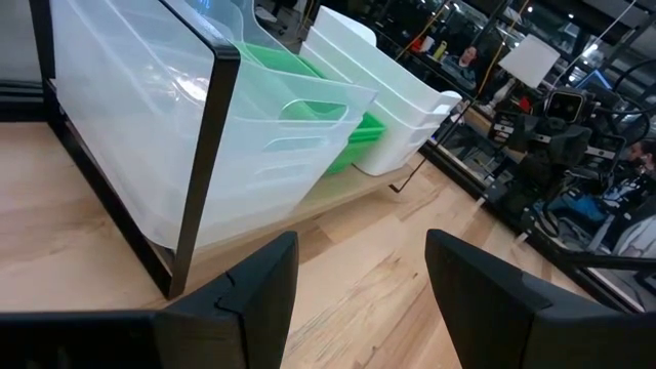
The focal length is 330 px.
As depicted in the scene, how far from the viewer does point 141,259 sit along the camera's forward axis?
235 mm

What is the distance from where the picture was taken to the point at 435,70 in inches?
165.81

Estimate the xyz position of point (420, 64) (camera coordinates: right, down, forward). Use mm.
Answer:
(1150, -1590, 4250)

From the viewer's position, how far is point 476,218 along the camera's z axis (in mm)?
632

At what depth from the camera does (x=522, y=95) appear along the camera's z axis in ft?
6.739

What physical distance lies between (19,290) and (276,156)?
16.2 cm

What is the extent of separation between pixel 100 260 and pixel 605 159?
62.7cm

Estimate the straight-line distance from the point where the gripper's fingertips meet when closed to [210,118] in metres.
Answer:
0.078

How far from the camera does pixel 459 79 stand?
4.131 metres

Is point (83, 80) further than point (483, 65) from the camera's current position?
No

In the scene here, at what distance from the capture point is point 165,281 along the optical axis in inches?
8.85

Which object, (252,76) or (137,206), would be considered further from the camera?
(137,206)

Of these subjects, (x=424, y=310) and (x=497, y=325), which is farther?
(x=424, y=310)

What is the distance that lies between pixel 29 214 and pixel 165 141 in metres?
0.140

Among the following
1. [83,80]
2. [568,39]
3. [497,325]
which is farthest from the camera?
[568,39]

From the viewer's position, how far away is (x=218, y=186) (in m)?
0.178

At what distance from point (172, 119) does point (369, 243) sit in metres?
0.288

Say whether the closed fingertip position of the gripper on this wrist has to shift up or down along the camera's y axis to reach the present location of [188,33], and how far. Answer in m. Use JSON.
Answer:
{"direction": "up", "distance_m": 0.077}

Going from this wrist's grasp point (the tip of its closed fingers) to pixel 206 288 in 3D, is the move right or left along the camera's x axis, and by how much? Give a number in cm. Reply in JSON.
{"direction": "left", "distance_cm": 3.6}

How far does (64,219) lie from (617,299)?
35.55 inches

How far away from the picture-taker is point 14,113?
0.263m

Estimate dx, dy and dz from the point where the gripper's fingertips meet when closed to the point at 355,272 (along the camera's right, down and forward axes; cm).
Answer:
(1.4, 6.8, 23.2)

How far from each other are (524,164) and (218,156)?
2.198ft

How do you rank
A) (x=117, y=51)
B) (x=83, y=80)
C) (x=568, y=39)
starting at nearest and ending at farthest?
(x=117, y=51), (x=83, y=80), (x=568, y=39)

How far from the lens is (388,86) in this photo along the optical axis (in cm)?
37.4

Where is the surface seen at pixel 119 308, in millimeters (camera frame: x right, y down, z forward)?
(-131, 74, 204)

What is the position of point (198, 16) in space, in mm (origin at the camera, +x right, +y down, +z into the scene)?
(-51, -66, 127)
